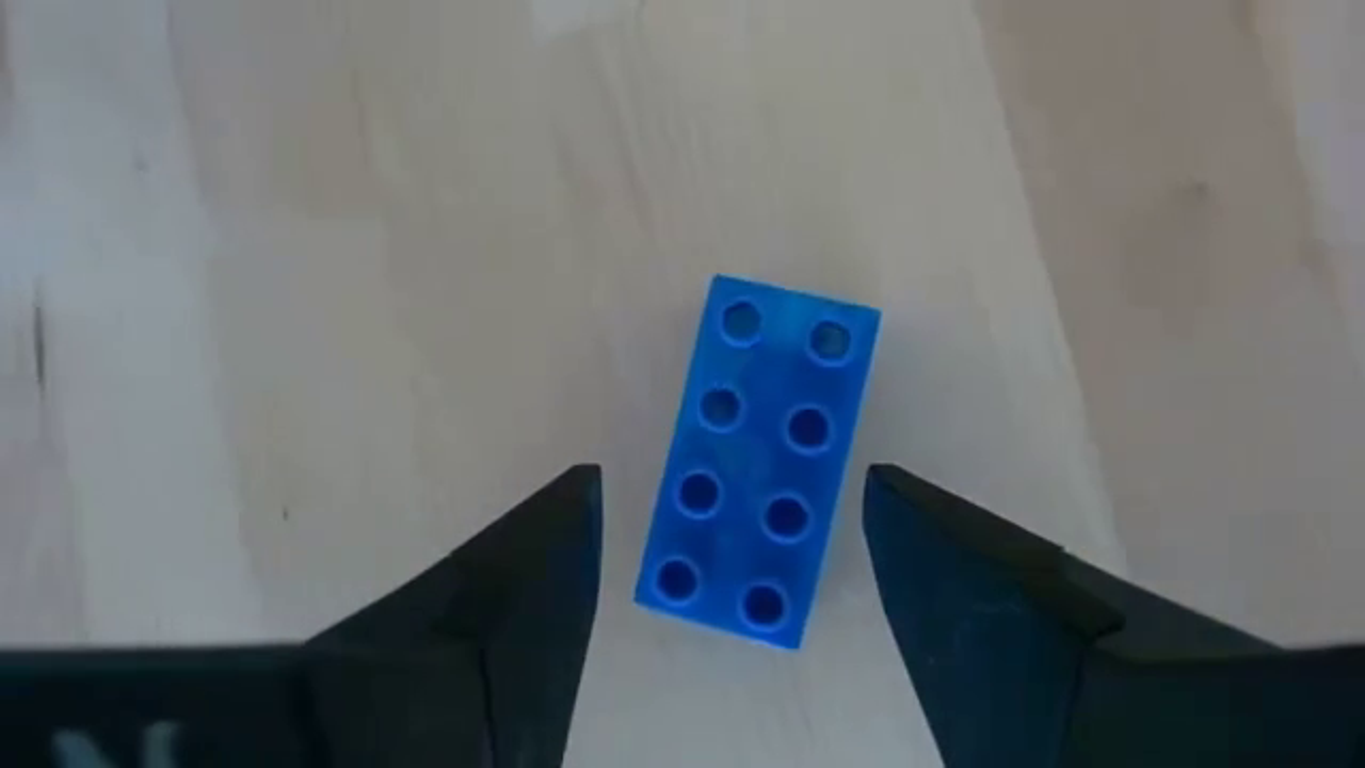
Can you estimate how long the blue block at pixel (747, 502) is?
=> 0.063 metres
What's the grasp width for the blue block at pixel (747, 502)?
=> 0.031 metres
